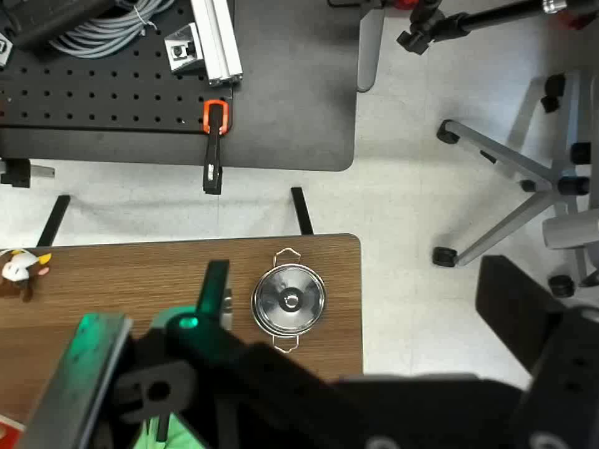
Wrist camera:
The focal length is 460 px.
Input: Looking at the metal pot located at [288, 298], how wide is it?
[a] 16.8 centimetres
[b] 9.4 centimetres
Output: [b] 9.4 centimetres
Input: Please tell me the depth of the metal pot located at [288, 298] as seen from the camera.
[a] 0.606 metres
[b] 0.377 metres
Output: [a] 0.606 metres
